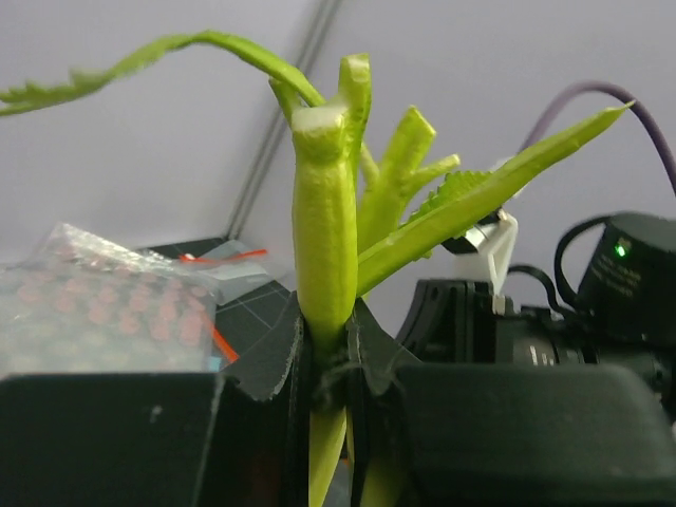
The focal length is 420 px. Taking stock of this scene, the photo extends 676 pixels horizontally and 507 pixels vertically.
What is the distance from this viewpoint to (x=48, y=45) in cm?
47.6

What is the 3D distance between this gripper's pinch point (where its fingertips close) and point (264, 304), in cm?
63.1

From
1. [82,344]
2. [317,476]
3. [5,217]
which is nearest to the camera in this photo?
[317,476]

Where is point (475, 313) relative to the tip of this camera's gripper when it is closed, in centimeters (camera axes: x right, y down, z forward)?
(7.6, 1.2, 7.2)

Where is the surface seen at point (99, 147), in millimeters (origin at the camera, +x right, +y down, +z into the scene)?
(-348, -157, 597)

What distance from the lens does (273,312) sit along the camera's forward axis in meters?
0.750

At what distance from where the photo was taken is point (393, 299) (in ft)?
2.684

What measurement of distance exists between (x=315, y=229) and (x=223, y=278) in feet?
2.110

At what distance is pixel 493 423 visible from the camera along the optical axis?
0.104ft

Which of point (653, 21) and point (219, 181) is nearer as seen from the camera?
point (653, 21)

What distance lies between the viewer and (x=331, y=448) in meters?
0.121

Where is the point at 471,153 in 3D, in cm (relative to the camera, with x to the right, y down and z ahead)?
(23.0, -17.7, 71.8)

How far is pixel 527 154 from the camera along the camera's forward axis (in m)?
0.122

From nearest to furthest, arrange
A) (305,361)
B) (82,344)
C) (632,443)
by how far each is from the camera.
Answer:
(632,443), (305,361), (82,344)

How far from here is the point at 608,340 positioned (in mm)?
230

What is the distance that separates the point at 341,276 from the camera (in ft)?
0.357

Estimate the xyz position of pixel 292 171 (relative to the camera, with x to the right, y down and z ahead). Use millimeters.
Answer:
(-100, -179, 884)

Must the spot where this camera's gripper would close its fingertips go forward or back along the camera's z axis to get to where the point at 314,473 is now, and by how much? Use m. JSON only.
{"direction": "back", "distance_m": 0.030}

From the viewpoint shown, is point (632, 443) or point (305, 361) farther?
point (305, 361)

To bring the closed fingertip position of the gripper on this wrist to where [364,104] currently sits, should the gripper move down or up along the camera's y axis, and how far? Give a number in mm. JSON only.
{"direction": "up", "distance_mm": 55}

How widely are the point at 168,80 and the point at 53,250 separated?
0.305 meters

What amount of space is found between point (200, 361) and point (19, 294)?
23.1cm

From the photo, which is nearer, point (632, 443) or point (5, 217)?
point (632, 443)

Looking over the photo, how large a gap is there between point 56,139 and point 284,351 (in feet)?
1.977

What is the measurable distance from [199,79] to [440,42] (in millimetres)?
414

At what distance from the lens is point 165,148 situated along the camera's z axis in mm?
694

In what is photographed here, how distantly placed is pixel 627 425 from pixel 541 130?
729 millimetres
